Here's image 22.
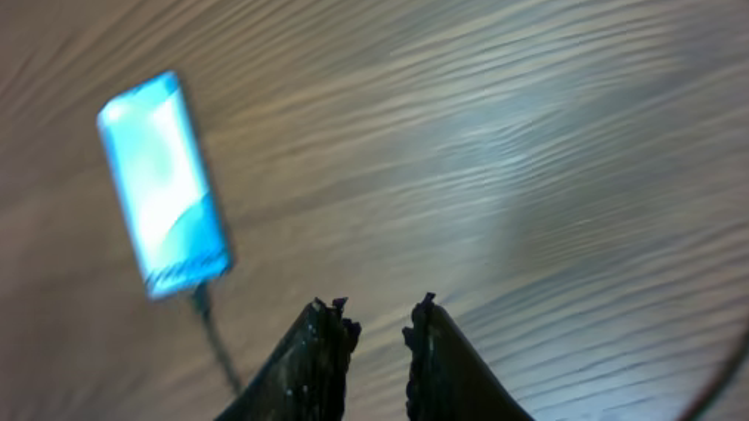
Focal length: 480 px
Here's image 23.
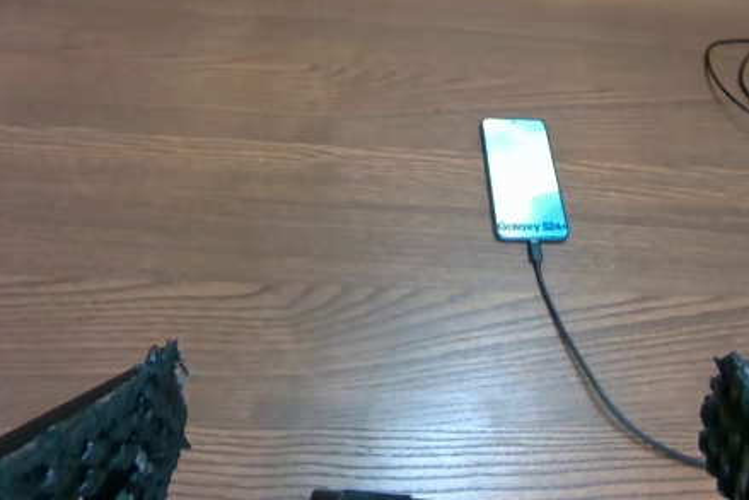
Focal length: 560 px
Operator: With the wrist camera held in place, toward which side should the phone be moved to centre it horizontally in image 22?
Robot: right
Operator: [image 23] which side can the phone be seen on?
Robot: right
